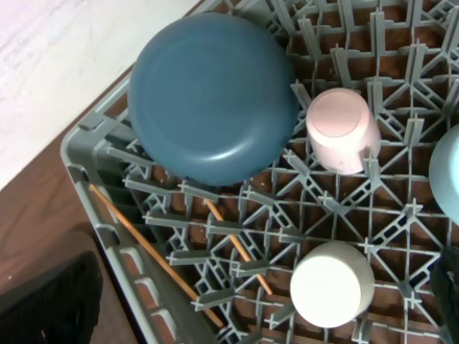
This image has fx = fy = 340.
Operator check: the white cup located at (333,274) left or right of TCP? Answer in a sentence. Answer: To bring the tool in line with the white cup located at (333,274), nudge it right.
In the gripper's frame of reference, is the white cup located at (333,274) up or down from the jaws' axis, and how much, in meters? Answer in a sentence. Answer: In the gripper frame, the vertical correction needed to align with the white cup located at (333,274) is 0.130 meters down.
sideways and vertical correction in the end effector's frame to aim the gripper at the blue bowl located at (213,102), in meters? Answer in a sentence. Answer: The alignment correction needed for the blue bowl located at (213,102) in gripper coordinates is 0.052 meters left and 0.025 meters down.
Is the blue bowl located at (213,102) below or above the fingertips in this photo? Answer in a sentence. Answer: In the photo, the blue bowl located at (213,102) is above the fingertips.
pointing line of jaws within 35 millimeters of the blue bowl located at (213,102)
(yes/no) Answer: no
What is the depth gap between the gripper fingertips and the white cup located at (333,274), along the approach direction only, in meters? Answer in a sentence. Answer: Along the gripper's pointing direction, the white cup located at (333,274) lies ahead of the fingertips by 0.137 meters.
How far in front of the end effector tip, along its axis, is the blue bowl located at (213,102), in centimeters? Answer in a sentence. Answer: Projected onto the approach axis, the distance from the fingertips to the blue bowl located at (213,102) comes to 27.0 centimeters.
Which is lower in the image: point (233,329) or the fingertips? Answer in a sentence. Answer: Point (233,329) is lower in the image.
